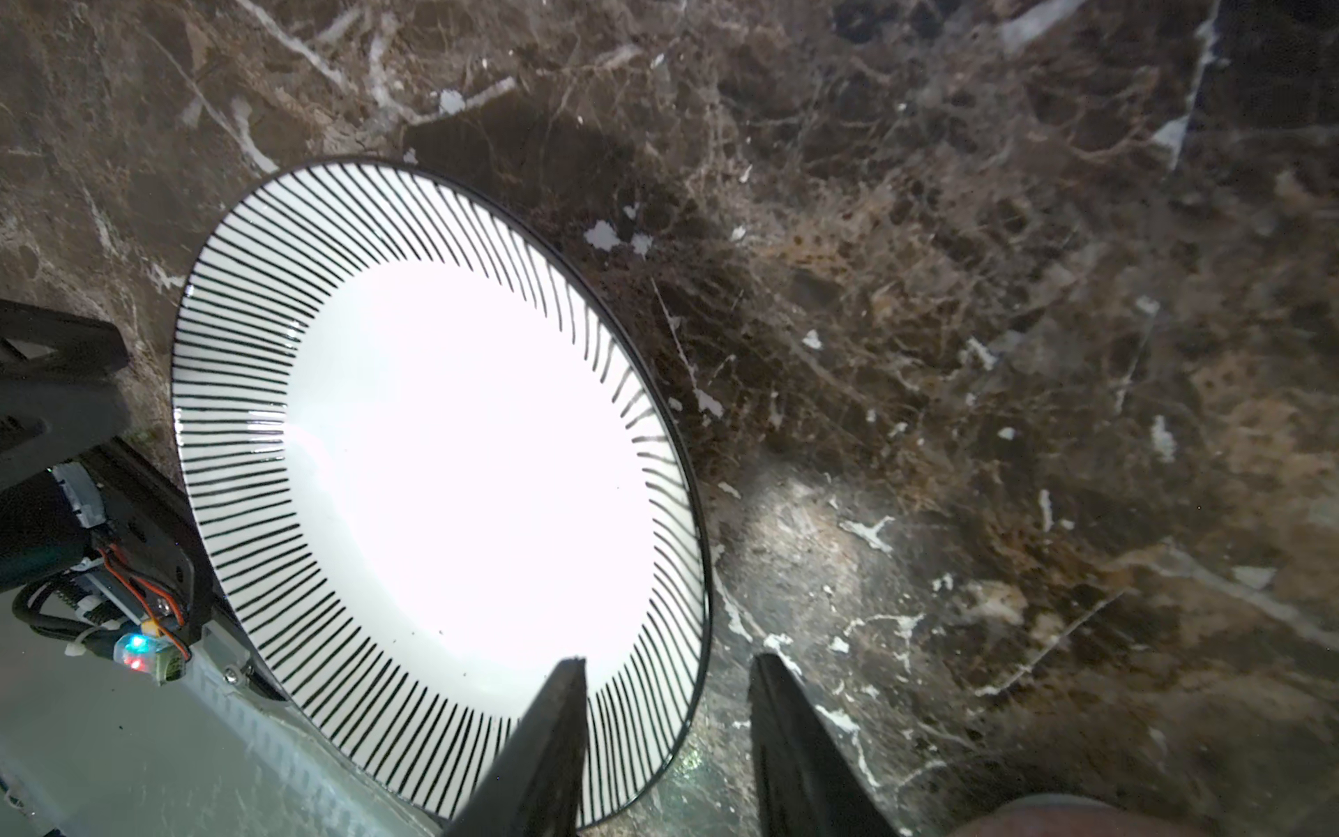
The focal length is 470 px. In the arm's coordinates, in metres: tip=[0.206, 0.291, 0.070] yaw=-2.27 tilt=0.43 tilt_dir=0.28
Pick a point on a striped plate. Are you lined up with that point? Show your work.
Striped plate: pixel (434, 466)
Spot straight below the gripper: (696, 615)
Offset right in the image ~ -0.103 m
Offset up in the image ~ 0.017 m
Image right, in the arm's axes = (cos(yaw), sin(yaw)) = (cos(-2.27), sin(-2.27)) = (-0.644, -0.765)
Image up, in the arm's axes = (-sin(yaw), cos(yaw)) = (0.765, -0.644)
Move = offset right * image right + offset up * image up = -0.103 * (-0.644, -0.765) + 0.017 * (0.765, -0.644) = (0.079, 0.068) m
New position = tip + move = (0.206, 0.291) + (0.079, 0.068) = (0.285, 0.359) m
Distance to move = sqrt(0.079**2 + 0.068**2) = 0.104 m
Lined up (within 0.02 m)? 0.104 >= 0.02, so no
